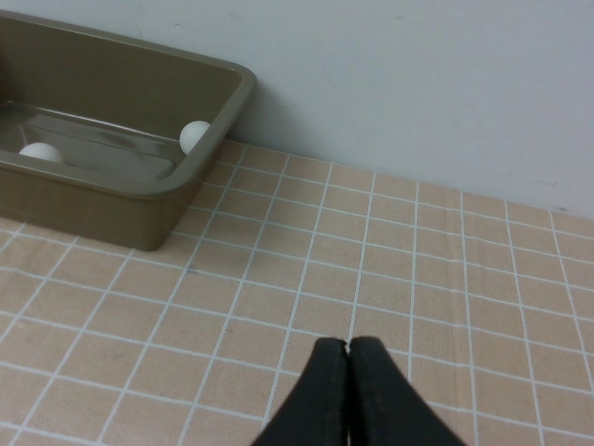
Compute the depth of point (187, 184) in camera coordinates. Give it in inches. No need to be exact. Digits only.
16

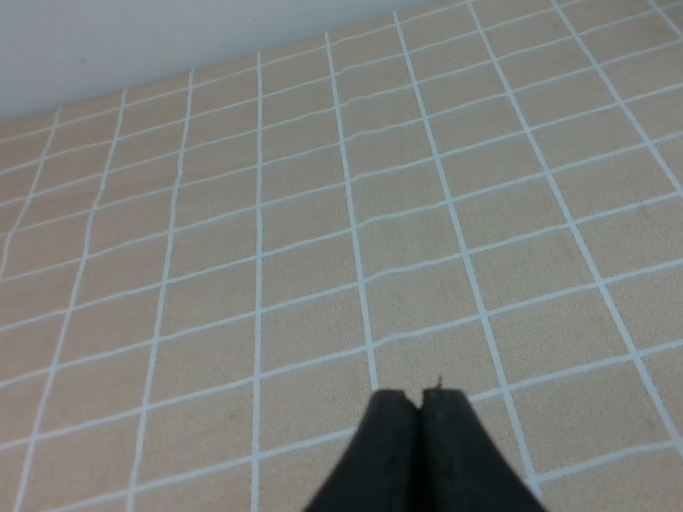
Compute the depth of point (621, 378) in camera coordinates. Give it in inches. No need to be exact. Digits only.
11

